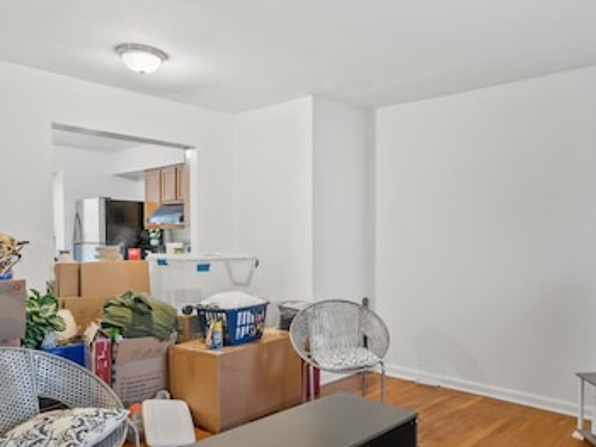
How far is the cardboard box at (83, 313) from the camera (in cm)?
352.3
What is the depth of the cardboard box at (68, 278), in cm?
358.8
